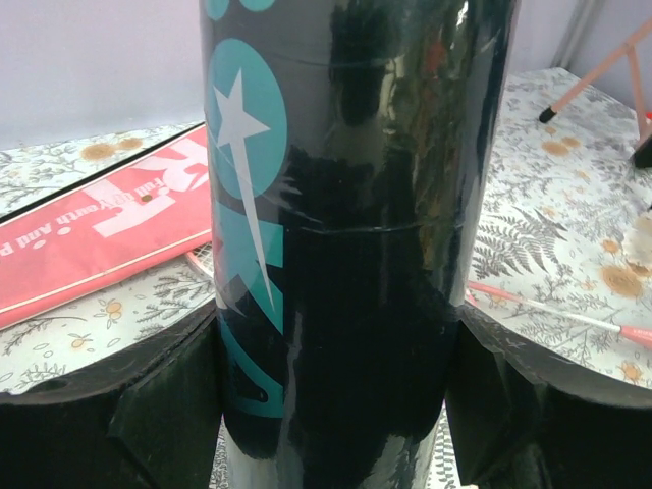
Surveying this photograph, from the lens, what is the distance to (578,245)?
1.639 feet

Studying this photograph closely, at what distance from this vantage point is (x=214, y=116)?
3.46 inches

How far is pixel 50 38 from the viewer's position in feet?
1.76

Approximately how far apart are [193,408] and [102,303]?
1.158 feet

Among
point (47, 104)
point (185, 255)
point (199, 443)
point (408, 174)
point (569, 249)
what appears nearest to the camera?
point (408, 174)

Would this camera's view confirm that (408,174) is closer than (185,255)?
Yes

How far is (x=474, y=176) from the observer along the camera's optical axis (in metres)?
0.09

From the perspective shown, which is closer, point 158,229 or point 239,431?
point 239,431

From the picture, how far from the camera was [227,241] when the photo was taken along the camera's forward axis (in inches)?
3.74

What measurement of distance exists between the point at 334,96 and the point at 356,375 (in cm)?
5.7

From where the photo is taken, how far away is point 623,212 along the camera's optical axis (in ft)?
1.79

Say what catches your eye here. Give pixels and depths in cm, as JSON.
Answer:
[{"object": "tube", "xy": [352, 245], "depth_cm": 8.3}]

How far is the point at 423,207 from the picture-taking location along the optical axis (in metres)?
0.08

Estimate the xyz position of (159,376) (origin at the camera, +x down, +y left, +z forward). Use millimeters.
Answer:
(27, 33, 89)

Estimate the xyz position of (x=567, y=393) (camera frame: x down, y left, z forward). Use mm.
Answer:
(24, -39, 68)

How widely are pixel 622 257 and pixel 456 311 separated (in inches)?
19.53

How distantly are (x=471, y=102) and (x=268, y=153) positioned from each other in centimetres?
3.8

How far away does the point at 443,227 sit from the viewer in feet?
0.28
